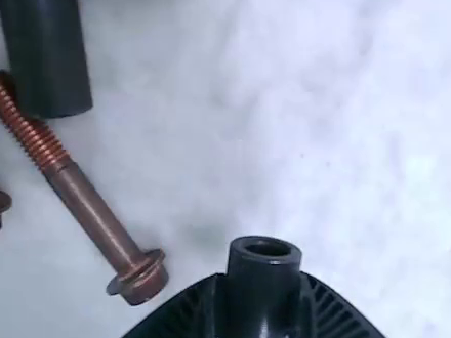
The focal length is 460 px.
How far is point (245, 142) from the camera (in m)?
0.130
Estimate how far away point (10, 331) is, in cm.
16.1
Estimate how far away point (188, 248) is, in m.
0.146
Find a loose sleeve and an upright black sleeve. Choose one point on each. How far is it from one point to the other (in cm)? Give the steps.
Loose sleeve: at (41, 44), depth ≈ 10.5 cm
Upright black sleeve: at (260, 305), depth ≈ 11.6 cm
Difference in the image plane ≈ 7.8 cm
Depth difference = 11.6 − 10.5 = 1.1 cm
Distance = √(difference in the image plane² + depth difference²) = √(7.8² + 1.1²) = 7.9 cm
